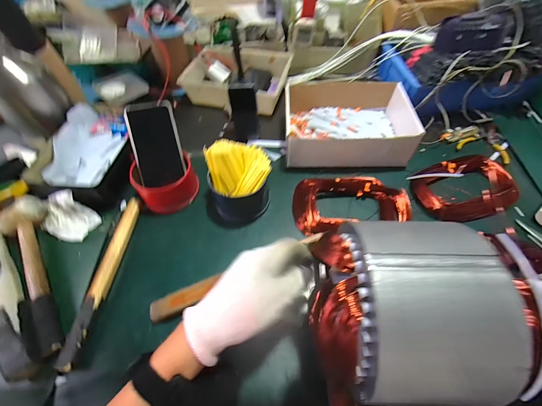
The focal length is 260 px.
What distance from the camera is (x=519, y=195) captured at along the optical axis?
1.516 ft

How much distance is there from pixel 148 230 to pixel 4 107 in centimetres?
36.2

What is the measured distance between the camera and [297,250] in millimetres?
293

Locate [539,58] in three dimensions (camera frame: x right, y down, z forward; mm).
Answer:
(525, -283, 504)

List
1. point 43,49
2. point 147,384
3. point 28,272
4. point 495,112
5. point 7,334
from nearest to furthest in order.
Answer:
1. point 147,384
2. point 7,334
3. point 28,272
4. point 43,49
5. point 495,112

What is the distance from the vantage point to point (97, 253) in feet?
1.42

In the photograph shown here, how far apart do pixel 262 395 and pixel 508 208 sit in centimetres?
50.4

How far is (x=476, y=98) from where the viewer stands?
2.010 ft

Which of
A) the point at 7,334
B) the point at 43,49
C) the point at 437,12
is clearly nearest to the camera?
the point at 7,334

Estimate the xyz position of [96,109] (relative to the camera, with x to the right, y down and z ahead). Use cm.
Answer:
(-37.2, -20.0, 55.1)

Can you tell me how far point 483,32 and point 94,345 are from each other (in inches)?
32.80

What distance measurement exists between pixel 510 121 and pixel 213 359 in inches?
30.85

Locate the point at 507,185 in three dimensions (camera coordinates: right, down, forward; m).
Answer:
(0.416, -0.031, 0.453)

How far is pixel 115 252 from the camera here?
413 millimetres

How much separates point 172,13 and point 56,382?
0.71 meters

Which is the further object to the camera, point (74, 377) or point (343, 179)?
point (343, 179)

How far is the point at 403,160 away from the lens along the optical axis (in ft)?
1.61

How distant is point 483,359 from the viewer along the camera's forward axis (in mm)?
180

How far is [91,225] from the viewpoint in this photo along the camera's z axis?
44.9 cm

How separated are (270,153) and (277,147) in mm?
22

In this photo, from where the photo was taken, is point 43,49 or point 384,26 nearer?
point 43,49

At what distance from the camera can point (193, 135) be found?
605mm

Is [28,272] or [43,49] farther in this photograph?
[43,49]
